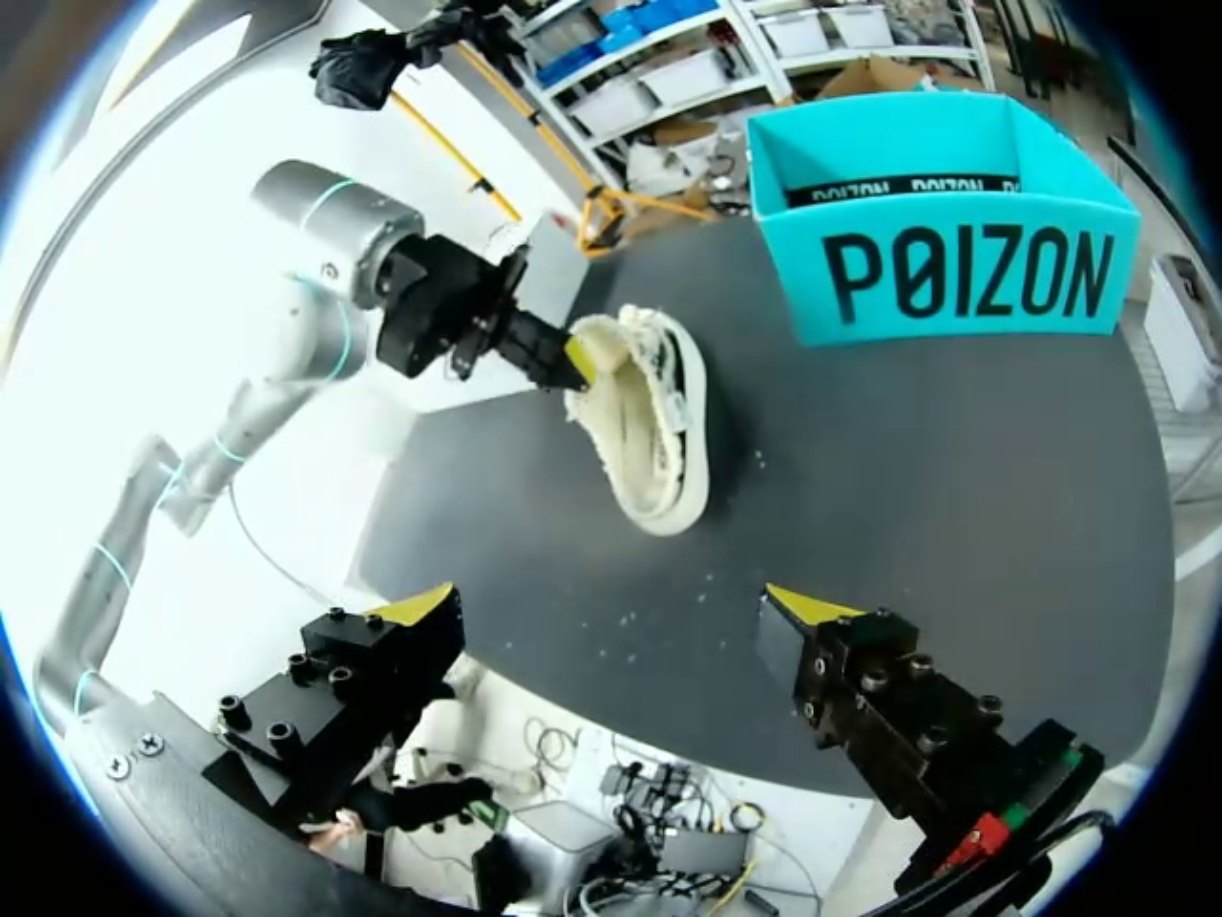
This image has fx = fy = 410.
If x runs from the photo's left edge rightward, is the shoe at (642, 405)'s x minus the teal shoebox's x positive?
no

If I push the teal shoebox from its right side, will it move away from the centre or toward the centre of the photo?
toward the centre

Suppose the gripper picks items starting from the bottom of the frame and working up. Which of the shoe or the teal shoebox does it pick second?
the teal shoebox

Suppose one were moved onto the camera's line of sight to the other, both keeping their distances. Which of the teal shoebox or the shoe would do the blocking?
the teal shoebox

If this image loads line by line from the bottom up, which of the teal shoebox or the shoe appears on screen first?
the shoe

